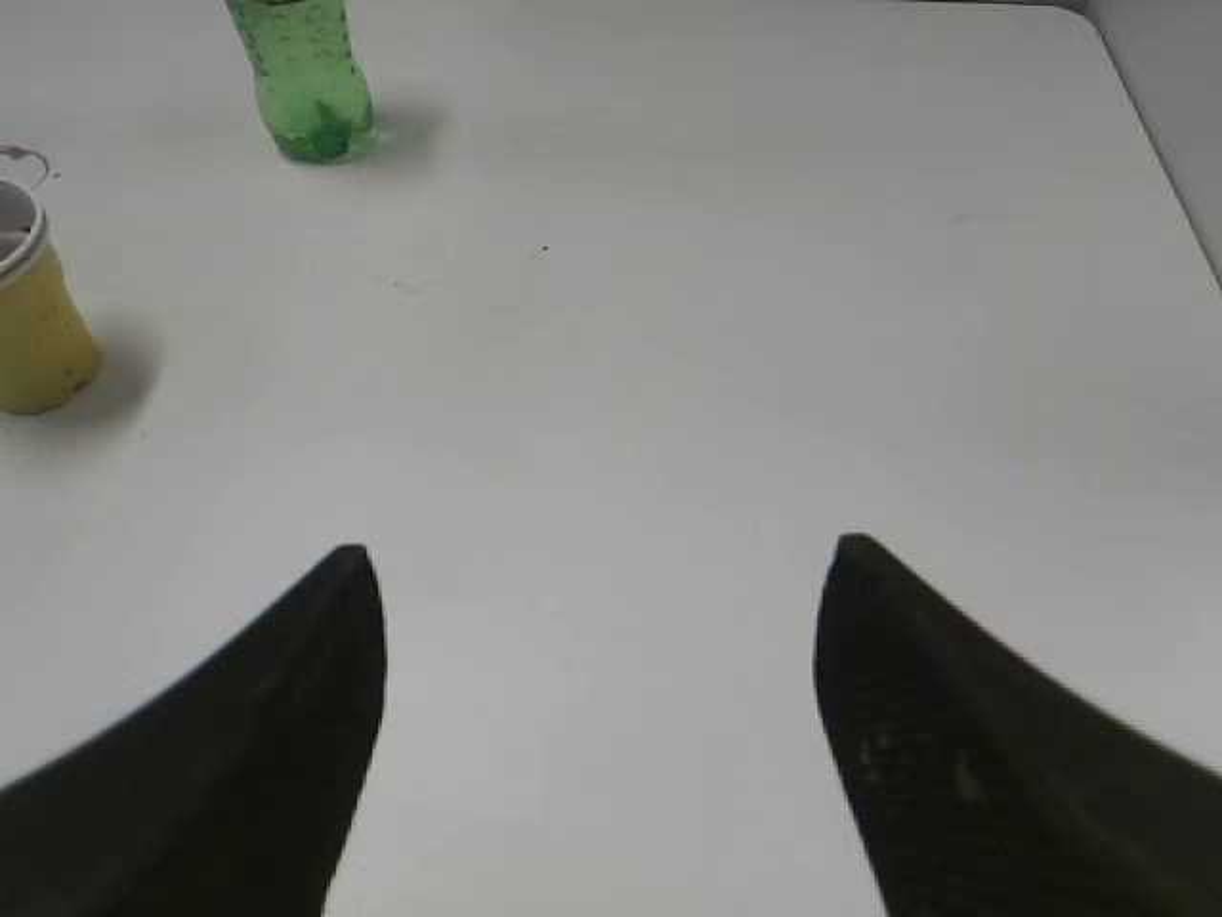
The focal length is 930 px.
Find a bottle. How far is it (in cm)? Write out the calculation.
Pixel: (316, 106)
Edge pixels: (256, 88), (354, 61)
Size in the image = √((354 − 256)² + (88 − 61)²) = 102 px
Actual size ≈ 5.1 cm
Depth = focal length × actual size / size in the image = 930 × 5.1 / 102 = 46.5 cm
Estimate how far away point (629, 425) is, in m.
0.411
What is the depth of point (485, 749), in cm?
32.7
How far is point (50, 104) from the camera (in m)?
0.554
